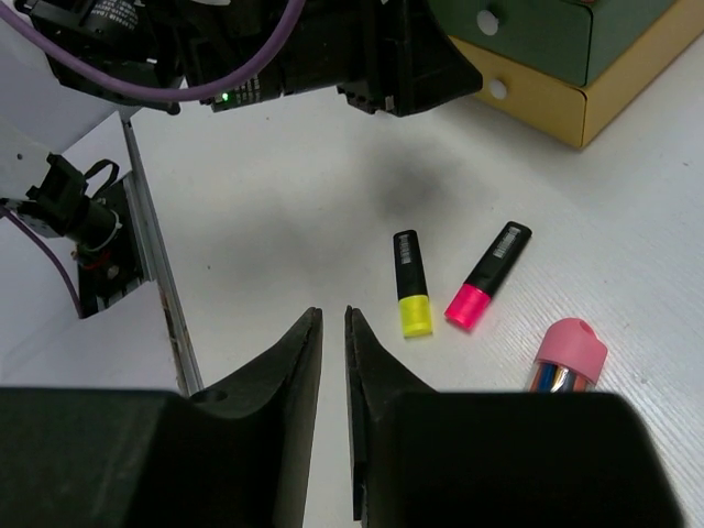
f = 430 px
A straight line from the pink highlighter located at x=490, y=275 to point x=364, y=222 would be 15.1 cm long.
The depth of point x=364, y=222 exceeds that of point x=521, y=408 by 42.7 cm.
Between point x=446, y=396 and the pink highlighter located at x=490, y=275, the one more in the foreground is point x=446, y=396.
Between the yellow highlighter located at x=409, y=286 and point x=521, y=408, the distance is 35.8 cm.
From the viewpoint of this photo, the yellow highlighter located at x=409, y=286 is 38.9 cm away.
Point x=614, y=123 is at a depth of 39.7 cm.
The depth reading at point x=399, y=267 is 40.4 cm.
